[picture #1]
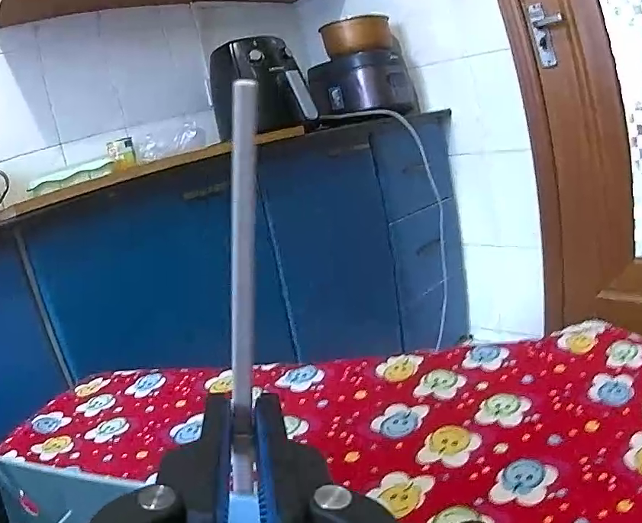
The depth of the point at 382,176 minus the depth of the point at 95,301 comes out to 20.0 inches.
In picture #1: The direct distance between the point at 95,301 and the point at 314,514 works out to 28.0 inches.
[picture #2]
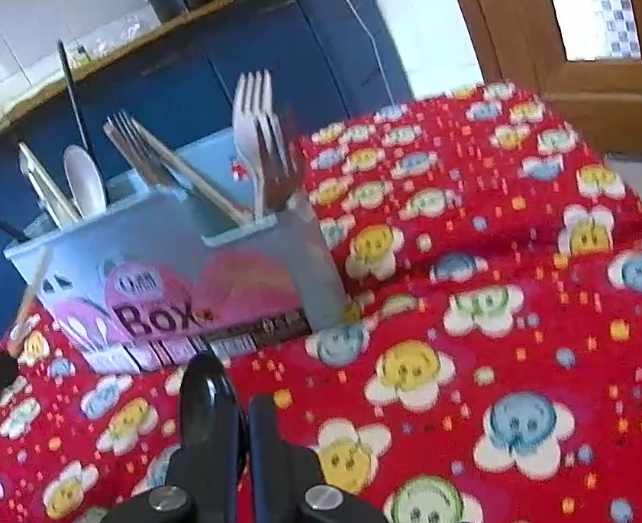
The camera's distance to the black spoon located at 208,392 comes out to 4.8 inches.
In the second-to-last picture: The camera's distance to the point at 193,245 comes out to 32.1 inches.
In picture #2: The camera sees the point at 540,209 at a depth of 10.5 inches.
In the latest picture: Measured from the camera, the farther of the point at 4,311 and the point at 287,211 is the point at 4,311.
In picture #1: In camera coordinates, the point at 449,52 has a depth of 51.9 inches.
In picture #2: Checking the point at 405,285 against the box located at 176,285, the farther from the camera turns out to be the point at 405,285.
